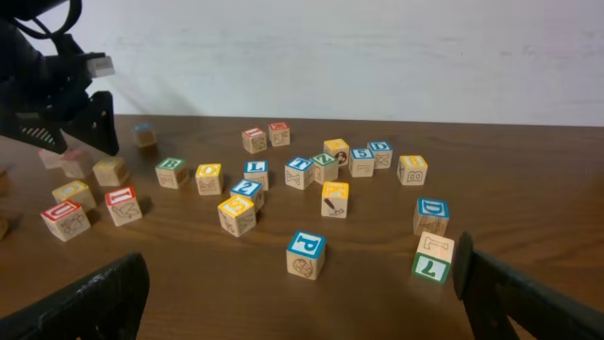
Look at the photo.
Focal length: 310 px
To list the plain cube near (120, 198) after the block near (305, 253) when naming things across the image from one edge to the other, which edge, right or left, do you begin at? Right.
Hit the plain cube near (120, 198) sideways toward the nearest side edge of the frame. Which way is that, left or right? Left.
